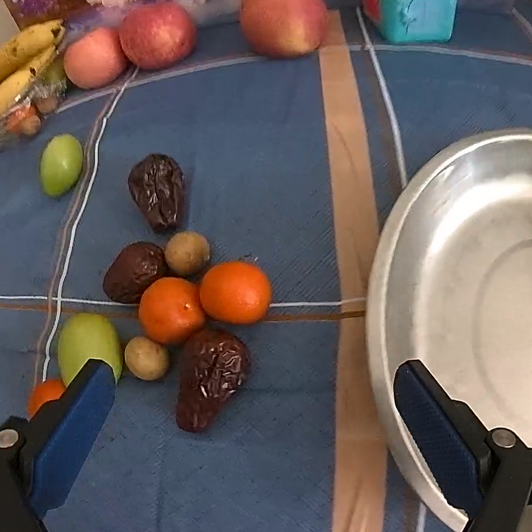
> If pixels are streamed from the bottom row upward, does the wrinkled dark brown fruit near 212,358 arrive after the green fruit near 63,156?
no
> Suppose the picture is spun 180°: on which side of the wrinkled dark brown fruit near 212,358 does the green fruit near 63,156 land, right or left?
right
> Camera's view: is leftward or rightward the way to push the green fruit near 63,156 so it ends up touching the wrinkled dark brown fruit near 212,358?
rightward
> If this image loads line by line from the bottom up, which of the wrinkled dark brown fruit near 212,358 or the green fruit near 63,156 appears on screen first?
the wrinkled dark brown fruit
